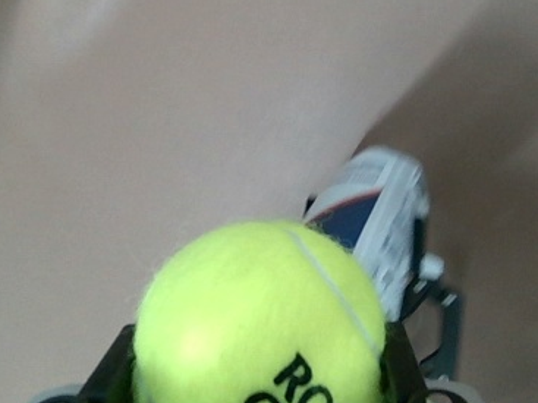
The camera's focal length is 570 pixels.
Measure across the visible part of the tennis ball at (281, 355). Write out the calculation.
Actual size ~ 5.7 cm
Edge pixels: (137, 358), (380, 353)
Size in pixels = sqrt((380 - 137)**2 + (358 - 353)**2) = 243 px
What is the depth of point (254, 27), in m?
0.426
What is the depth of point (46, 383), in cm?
69.9
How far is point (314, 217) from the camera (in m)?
0.331
